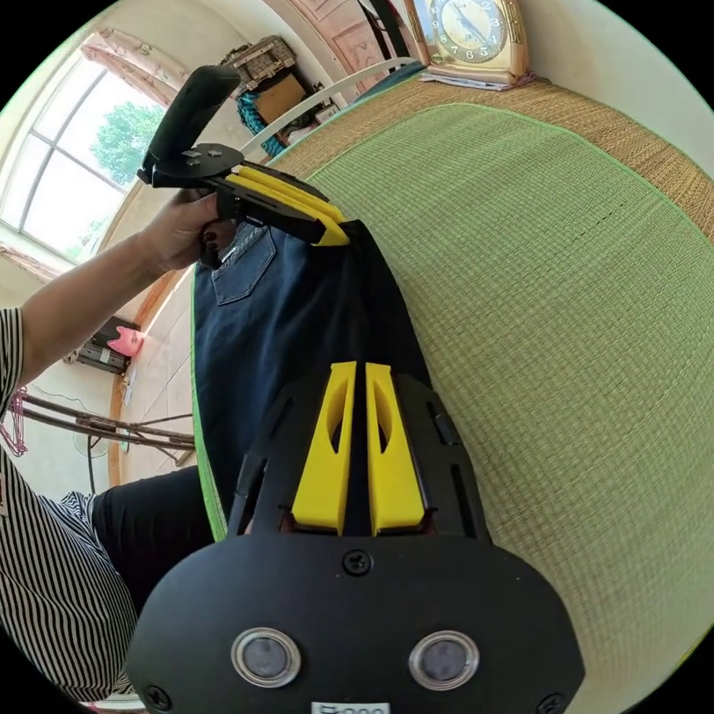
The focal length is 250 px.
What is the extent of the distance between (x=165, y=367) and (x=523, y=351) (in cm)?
290.9

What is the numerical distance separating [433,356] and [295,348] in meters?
0.171

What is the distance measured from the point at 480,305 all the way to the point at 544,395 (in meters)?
0.116

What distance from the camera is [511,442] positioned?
193 millimetres

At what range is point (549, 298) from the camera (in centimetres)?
21.4

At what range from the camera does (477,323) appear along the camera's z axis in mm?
245

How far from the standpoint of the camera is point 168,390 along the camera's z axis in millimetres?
1957

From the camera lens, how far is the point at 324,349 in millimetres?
291

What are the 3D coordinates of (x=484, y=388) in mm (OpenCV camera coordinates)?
(124, 29, 221)

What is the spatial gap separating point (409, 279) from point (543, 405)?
21.1cm

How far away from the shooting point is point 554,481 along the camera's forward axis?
16.1 centimetres

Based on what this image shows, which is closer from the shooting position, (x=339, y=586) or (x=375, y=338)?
(x=339, y=586)

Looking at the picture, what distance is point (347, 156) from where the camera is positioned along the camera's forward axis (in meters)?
0.495

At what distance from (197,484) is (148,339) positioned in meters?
3.720

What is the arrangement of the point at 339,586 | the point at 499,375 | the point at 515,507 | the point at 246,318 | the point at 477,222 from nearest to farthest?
the point at 339,586, the point at 515,507, the point at 499,375, the point at 477,222, the point at 246,318

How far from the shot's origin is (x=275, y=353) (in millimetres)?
327

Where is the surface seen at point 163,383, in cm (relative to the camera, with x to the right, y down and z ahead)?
(-195.8, 23.5, 206.5)

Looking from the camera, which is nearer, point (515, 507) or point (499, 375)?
point (515, 507)

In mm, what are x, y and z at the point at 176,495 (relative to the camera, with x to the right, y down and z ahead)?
(-348, 256, 352)

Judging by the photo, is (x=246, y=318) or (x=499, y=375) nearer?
(x=499, y=375)

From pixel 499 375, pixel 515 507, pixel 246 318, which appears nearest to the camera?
pixel 515 507

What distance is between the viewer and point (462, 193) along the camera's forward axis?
305 mm

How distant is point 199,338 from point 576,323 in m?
0.588
